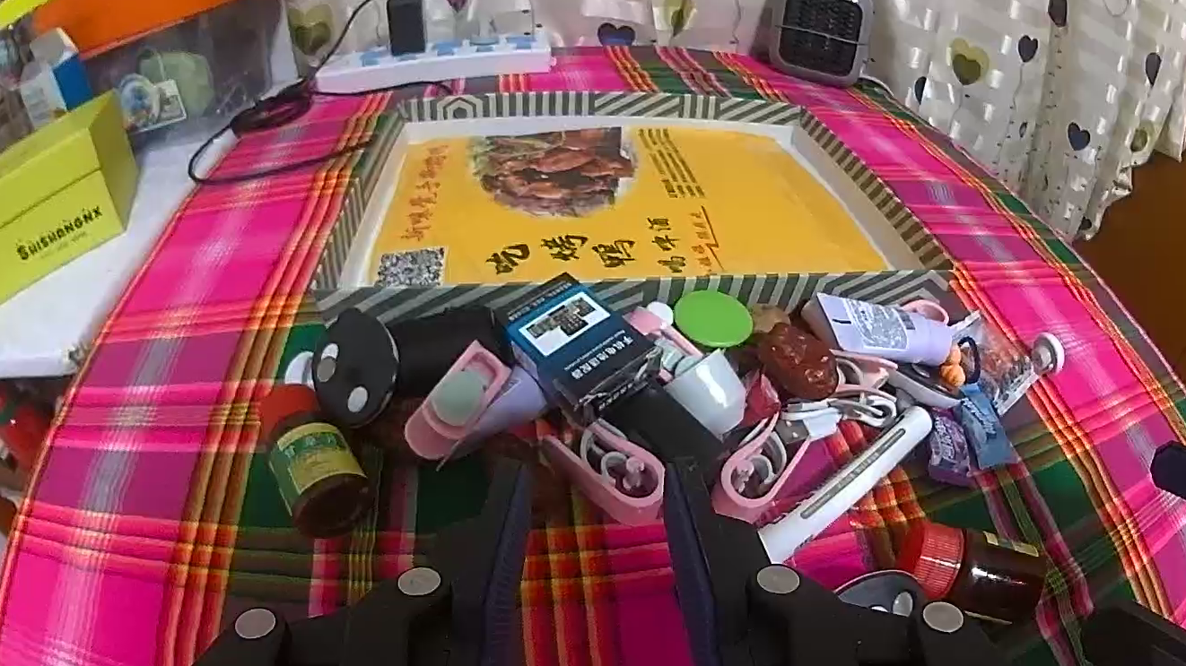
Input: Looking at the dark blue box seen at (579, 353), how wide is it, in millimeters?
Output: around 38 mm
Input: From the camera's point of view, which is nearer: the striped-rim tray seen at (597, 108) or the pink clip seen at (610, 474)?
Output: the pink clip
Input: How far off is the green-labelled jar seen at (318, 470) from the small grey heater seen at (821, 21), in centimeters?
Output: around 65.8 cm
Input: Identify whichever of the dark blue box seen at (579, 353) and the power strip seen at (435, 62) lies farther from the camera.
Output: the power strip
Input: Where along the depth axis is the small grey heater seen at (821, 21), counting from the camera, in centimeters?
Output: around 53.4 cm
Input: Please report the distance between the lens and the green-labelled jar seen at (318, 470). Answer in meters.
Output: around 0.165 m
